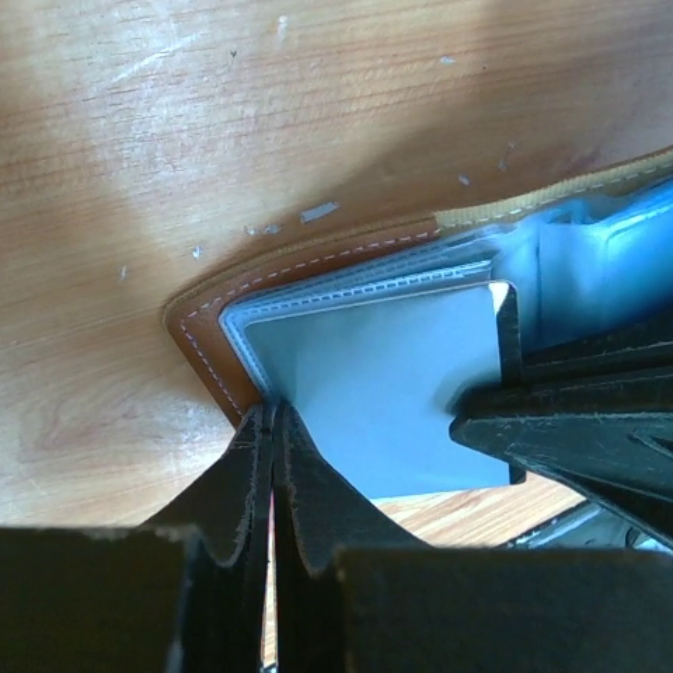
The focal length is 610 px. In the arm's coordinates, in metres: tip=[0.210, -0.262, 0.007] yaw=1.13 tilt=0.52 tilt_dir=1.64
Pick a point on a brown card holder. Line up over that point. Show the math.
Brown card holder: pixel (330, 251)
Where the gripper would land: (263, 402)
Offset right in the image ≈ 0.012 m
Offset up in the image ≈ 0.044 m
Image right, in the arm's axes = (cos(yaw), sin(yaw)) = (cos(1.13), sin(1.13)) = (0.427, 0.904)
Image up, in the arm's axes = (-sin(yaw), cos(yaw)) = (-0.904, 0.427)
Move = offset right × image right + offset up × image up = 0.012 × (0.427, 0.904) + 0.044 × (-0.904, 0.427) = (-0.035, 0.030) m
Target = tip + move = (0.210, -0.262) + (-0.035, 0.030) = (0.175, -0.232) m
Distance to move = √((-0.035)² + 0.030²) = 0.046 m
Already lined up (within 0.02 m)? 0.046 ≥ 0.02, so no
